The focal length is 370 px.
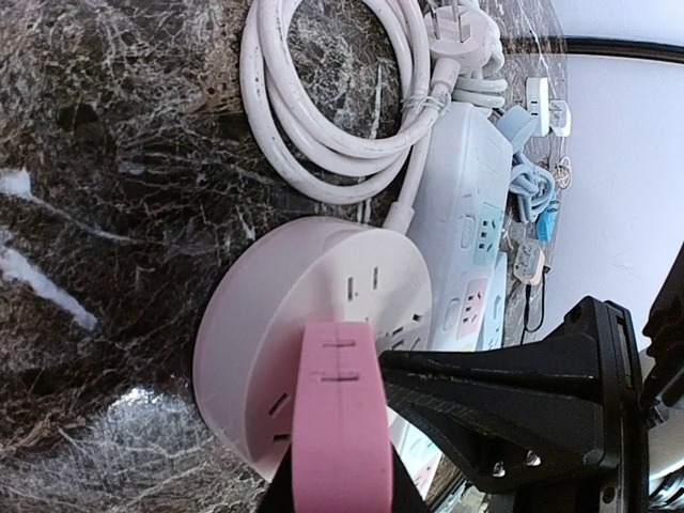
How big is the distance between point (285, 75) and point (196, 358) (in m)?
0.09

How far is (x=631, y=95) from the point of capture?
0.53m

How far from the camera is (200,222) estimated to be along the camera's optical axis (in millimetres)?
100

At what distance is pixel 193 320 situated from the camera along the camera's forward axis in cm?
10.4

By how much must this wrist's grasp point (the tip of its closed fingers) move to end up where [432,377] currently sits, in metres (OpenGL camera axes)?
(0.030, 0.015, -0.020)

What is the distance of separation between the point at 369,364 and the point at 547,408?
2.50 inches

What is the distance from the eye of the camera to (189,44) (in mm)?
84

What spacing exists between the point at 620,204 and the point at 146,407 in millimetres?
815

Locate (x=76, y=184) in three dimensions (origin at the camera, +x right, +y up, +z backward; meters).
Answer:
(-0.061, 0.018, -0.072)

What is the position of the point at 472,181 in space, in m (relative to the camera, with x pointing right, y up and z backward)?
(0.066, 0.036, -0.161)

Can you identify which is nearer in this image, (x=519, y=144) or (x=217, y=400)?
(x=217, y=400)

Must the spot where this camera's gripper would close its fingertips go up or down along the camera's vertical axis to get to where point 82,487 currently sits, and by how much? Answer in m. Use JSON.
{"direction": "down", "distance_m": 0.018}

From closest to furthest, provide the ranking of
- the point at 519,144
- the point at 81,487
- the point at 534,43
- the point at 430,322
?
the point at 81,487, the point at 430,322, the point at 519,144, the point at 534,43

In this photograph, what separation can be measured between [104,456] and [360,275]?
0.10m

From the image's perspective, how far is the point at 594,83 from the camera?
1.886 feet

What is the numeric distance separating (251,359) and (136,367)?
0.119 feet

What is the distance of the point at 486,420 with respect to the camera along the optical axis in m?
0.10

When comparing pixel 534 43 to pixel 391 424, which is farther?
pixel 534 43

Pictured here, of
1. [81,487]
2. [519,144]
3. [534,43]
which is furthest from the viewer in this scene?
[534,43]

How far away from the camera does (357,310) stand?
0.380ft

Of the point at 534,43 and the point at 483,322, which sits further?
the point at 534,43

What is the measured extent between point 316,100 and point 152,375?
0.11 metres

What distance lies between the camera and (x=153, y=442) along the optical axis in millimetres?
99

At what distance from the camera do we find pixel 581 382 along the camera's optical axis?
0.10 m

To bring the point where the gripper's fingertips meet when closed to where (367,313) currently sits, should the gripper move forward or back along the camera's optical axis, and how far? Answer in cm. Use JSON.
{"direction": "forward", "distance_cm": 2.8}

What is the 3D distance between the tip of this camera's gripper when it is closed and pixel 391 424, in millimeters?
87

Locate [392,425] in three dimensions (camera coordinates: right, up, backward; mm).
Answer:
(30, -84, -169)
